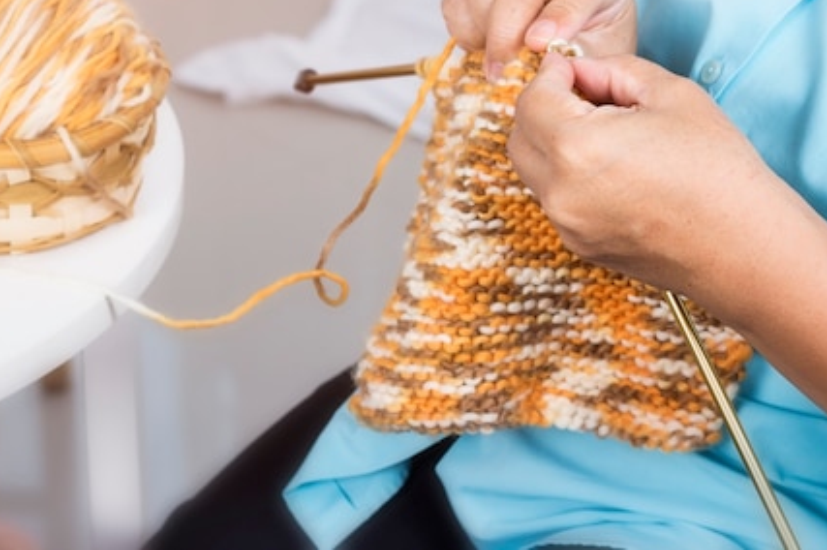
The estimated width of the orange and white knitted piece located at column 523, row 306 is 21.8 centimeters.
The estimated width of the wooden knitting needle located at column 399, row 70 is 0.7 centimeters.
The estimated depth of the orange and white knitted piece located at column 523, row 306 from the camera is 113.3 centimeters.
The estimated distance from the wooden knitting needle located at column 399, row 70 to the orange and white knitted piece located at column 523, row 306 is 18.6 centimeters.
